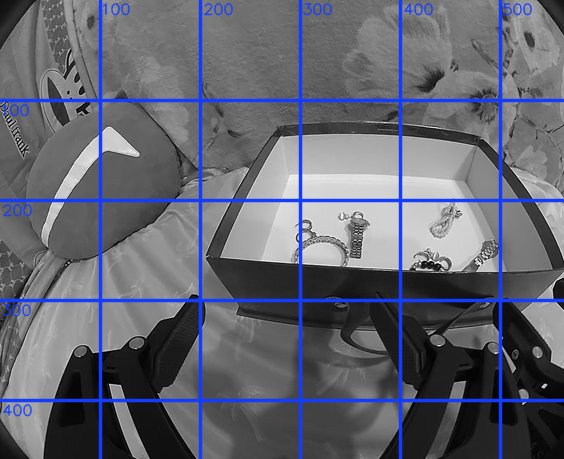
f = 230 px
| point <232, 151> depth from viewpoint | 16.1 inches. |
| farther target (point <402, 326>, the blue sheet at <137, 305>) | The blue sheet at <137, 305>. |
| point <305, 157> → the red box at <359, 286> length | 10.0 inches. |
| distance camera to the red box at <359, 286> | 5.4 inches. |
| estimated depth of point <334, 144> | 12.4 inches. |
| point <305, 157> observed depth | 13.5 inches. |
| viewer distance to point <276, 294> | 6.6 inches. |
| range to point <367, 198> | 11.9 inches. |
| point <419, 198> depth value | 11.1 inches. |
